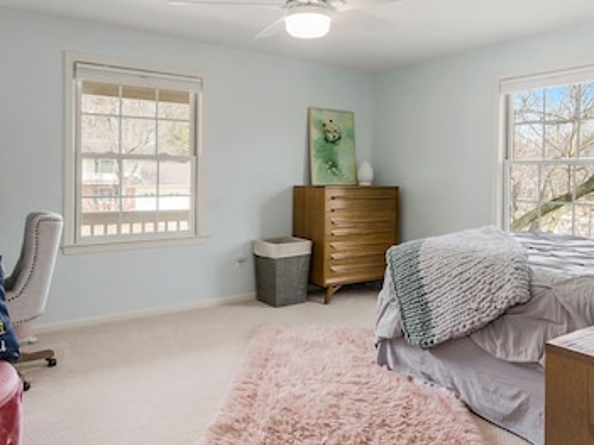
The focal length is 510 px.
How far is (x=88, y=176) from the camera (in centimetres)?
388

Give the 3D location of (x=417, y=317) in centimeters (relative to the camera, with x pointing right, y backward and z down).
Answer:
(62, -268, 48)

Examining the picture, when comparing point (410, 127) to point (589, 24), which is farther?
point (410, 127)

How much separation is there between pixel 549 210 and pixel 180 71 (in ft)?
10.5

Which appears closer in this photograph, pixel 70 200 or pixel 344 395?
pixel 344 395

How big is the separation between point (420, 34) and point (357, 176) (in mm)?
1695

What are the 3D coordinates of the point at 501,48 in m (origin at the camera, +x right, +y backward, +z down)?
(1.72, -4.14, -1.47)

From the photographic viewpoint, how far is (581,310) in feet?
6.92

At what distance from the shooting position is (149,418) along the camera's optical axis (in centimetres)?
246

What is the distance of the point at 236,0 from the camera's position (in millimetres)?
3144

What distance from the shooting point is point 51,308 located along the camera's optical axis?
146 inches

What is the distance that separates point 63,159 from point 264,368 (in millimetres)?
2108

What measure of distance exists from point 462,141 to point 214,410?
126 inches

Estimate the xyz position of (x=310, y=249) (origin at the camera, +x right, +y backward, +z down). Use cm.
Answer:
(12, -465, 23)

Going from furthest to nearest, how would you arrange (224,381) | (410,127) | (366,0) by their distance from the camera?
(410,127)
(224,381)
(366,0)

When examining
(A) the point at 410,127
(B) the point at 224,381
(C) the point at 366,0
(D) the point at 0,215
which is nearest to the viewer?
(C) the point at 366,0

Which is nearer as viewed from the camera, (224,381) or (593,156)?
(224,381)

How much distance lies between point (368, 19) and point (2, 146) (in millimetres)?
2611

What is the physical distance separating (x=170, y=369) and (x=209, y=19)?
2382mm

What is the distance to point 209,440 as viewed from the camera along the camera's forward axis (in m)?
2.21

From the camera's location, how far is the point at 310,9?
2416 mm

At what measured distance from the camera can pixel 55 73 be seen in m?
3.61

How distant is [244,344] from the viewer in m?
3.50
